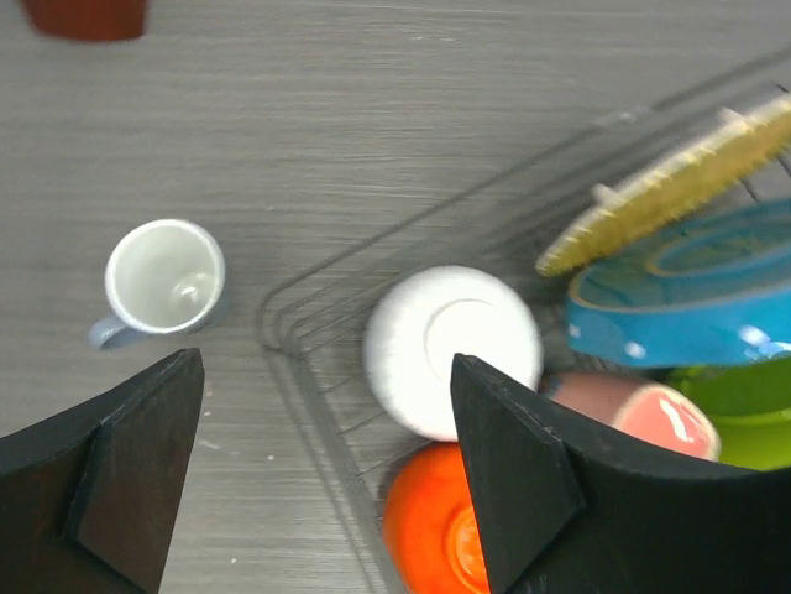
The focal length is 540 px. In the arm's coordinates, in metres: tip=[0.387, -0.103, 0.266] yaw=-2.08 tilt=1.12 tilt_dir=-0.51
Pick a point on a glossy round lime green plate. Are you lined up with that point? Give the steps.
Glossy round lime green plate: pixel (779, 405)
Where the gripper would land if it went straight down: (322, 407)
Error right in the image ≈ 0.253 m
Error up in the image ≈ -0.004 m
Image right, in the arm's axes = (cos(yaw), sin(yaw)) = (cos(-2.08), sin(-2.08)) = (-0.487, -0.873)
Image up, in the arm's axes = (-sin(yaw), cos(yaw)) = (0.873, -0.487)
Move = error right × image right + error up × image up = 0.253 × (-0.487, -0.873) + (-0.004) × (0.873, -0.487) = (-0.127, -0.219) m
New position = tip + move = (0.387, -0.103) + (-0.127, -0.219) = (0.260, -0.322) m
Length of the move = √((-0.127)² + (-0.219)²) = 0.253 m
Lined up (within 0.02 m)? 0.253 ≥ 0.02, so no
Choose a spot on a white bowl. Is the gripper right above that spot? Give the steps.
White bowl: pixel (451, 312)
Where the gripper would land if it went straight down: (322, 407)
Error right in the image ≈ 0.075 m
Error up in the image ≈ 0.050 m
Image right, in the arm's axes = (cos(yaw), sin(yaw)) = (cos(-2.08), sin(-2.08)) = (-0.487, -0.873)
Image up, in the arm's axes = (-sin(yaw), cos(yaw)) = (0.873, -0.487)
Move = error right × image right + error up × image up = 0.075 × (-0.487, -0.873) + 0.050 × (0.873, -0.487) = (0.007, -0.090) m
New position = tip + move = (0.387, -0.103) + (0.007, -0.090) = (0.394, -0.193) m
Length of the move = √(0.007² + (-0.090)²) = 0.090 m
Lined up (within 0.02 m)? 0.090 ≥ 0.02, so no
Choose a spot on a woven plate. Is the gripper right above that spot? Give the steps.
Woven plate: pixel (670, 188)
Where the gripper would land if it went straight down: (322, 407)
Error right in the image ≈ 0.178 m
Error up in the image ≈ 0.103 m
Image right, in the arm's axes = (cos(yaw), sin(yaw)) = (cos(-2.08), sin(-2.08)) = (-0.487, -0.873)
Image up, in the arm's axes = (-sin(yaw), cos(yaw)) = (0.873, -0.487)
Move = error right × image right + error up × image up = 0.178 × (-0.487, -0.873) + 0.103 × (0.873, -0.487) = (0.003, -0.206) m
New position = tip + move = (0.387, -0.103) + (0.003, -0.206) = (0.390, -0.309) m
Length of the move = √(0.003² + (-0.206)²) = 0.206 m
Lined up (within 0.02 m)? 0.206 ≥ 0.02, so no
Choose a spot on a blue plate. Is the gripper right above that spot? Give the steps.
Blue plate: pixel (728, 291)
Where the gripper would land if it went straight down: (322, 407)
Error right in the image ≈ 0.190 m
Error up in the image ≈ 0.045 m
Image right, in the arm's axes = (cos(yaw), sin(yaw)) = (cos(-2.08), sin(-2.08)) = (-0.487, -0.873)
Image up, in the arm's axes = (-sin(yaw), cos(yaw)) = (0.873, -0.487)
Move = error right × image right + error up × image up = 0.190 × (-0.487, -0.873) + 0.045 × (0.873, -0.487) = (-0.053, -0.188) m
New position = tip + move = (0.387, -0.103) + (-0.053, -0.188) = (0.334, -0.291) m
Length of the move = √((-0.053)² + (-0.188)²) = 0.195 m
Lined up (within 0.02 m)? 0.195 ≥ 0.02, so no
